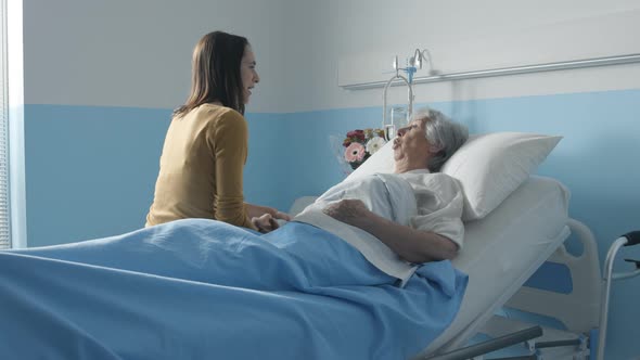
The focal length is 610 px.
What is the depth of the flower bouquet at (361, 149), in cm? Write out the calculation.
Edges: (345, 163), (383, 130)
Physical size ≈ 21.9 cm
Size in the image = sqrt((383 - 345)^2 + (163 - 130)^2) = 50 px
Depth = focal length * physical size / size in the image = 610 * 21.9 / 50 = 267.2 cm
